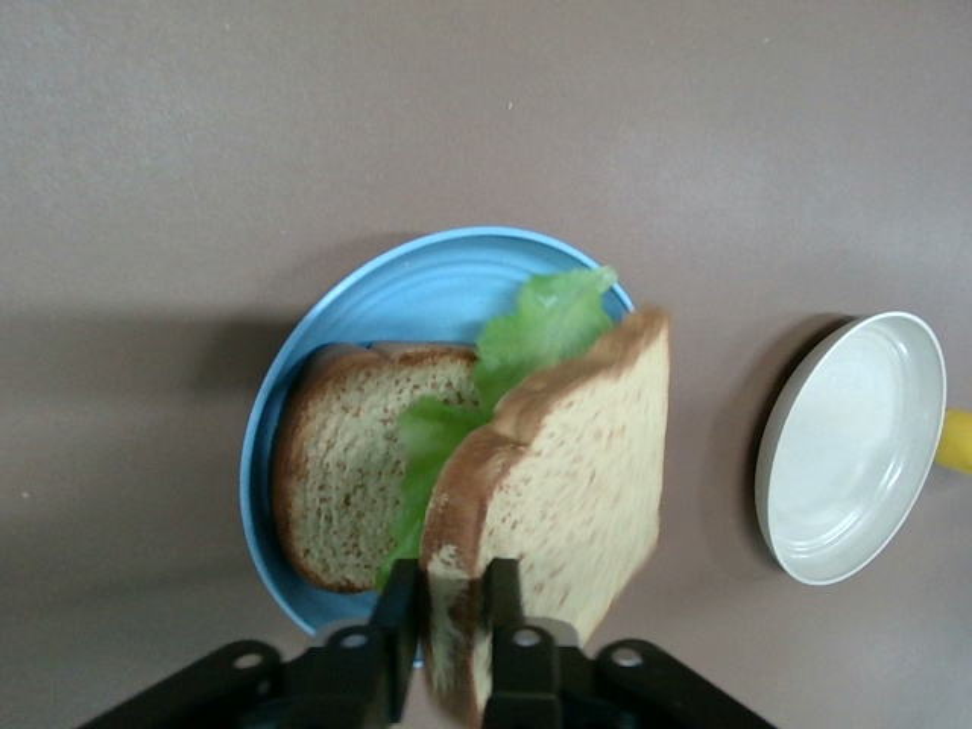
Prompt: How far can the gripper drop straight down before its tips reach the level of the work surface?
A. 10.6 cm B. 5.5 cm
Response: A.

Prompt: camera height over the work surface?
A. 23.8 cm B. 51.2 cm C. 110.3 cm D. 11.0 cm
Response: A.

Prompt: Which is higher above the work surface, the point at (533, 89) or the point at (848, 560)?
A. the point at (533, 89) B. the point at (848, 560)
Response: B.

